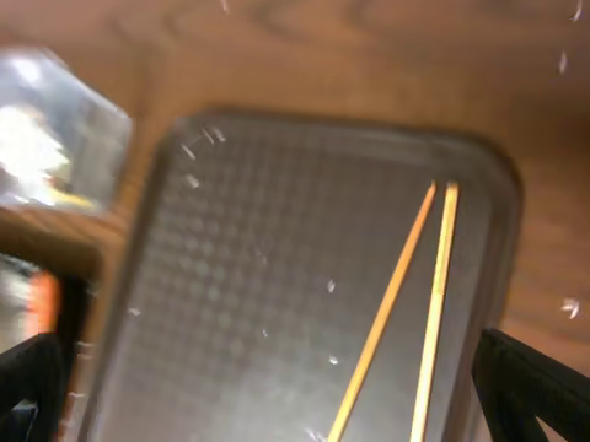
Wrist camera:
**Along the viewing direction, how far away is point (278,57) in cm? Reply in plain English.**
Somewhere near 35.6 centimetres.

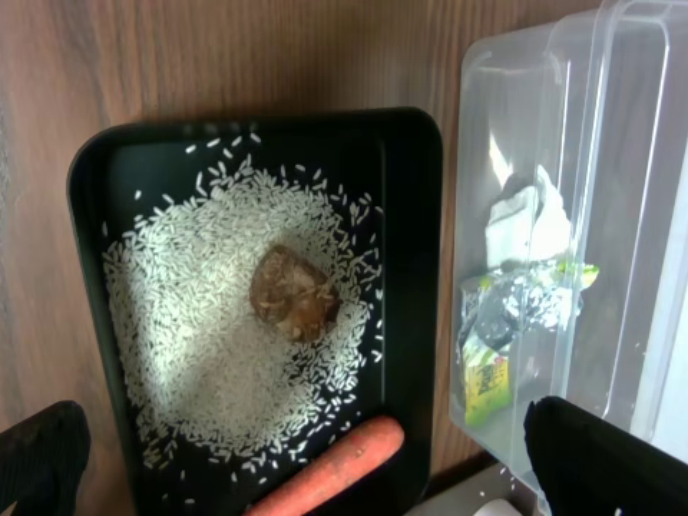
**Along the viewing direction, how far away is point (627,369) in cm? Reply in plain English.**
Somewhere near 37.8 centimetres.

